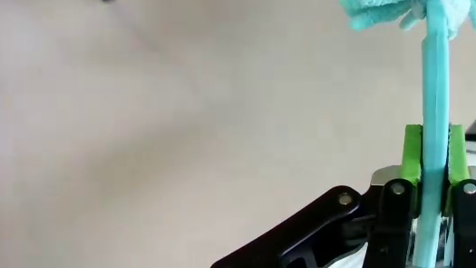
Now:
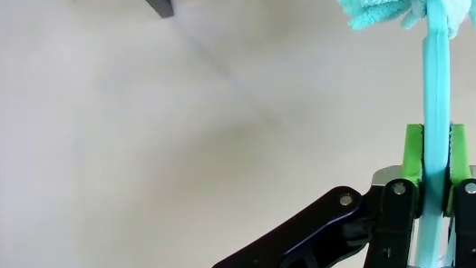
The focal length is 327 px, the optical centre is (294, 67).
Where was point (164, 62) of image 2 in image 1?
[107, 48]
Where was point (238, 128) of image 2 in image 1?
[179, 114]
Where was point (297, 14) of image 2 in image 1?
[228, 4]
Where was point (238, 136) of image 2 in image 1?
[180, 122]
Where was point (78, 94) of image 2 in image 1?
[19, 84]
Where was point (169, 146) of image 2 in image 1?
[114, 136]
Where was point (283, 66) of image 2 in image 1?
[217, 53]
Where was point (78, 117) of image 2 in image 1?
[20, 110]
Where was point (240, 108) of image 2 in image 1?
[180, 94]
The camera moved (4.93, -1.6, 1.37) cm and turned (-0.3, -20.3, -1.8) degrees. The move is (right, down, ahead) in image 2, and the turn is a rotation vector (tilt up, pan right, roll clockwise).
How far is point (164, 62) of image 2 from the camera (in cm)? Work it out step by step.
Same point in image 1: (107, 48)
Lens distortion: too large to triangulate
Estimated depth ≈ 26.2 cm
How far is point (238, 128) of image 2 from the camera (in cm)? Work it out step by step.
Same point in image 1: (179, 114)
Lens distortion: too large to triangulate
Estimated depth ≈ 28.7 cm
